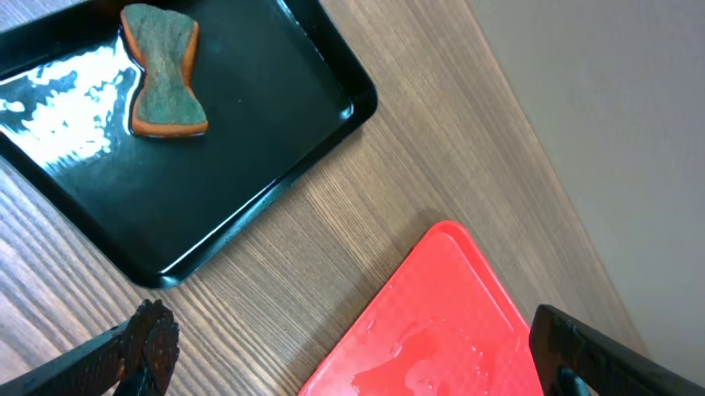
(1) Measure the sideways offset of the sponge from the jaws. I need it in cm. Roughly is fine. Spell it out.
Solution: left: fifteen centimetres
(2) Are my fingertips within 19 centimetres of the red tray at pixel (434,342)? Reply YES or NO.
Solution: NO
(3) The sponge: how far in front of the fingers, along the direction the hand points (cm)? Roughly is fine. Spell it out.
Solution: twenty-three centimetres
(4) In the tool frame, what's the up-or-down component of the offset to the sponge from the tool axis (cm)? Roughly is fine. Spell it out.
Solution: up: seven centimetres
